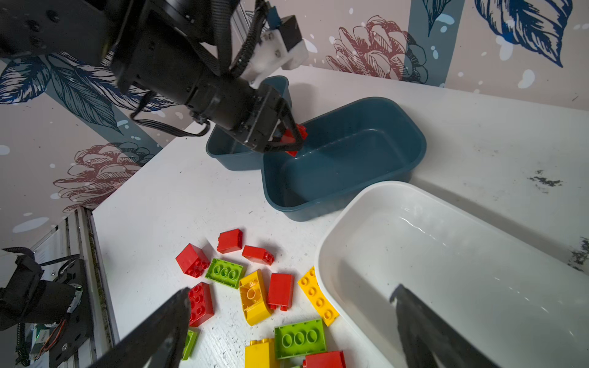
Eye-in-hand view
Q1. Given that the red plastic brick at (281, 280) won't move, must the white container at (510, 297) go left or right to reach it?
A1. left

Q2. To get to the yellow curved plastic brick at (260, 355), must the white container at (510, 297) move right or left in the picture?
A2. left

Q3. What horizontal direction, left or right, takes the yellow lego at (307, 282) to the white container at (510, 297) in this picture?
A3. right

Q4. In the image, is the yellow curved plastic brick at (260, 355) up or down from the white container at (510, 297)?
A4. down

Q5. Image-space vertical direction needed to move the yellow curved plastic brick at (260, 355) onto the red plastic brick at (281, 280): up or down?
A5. up

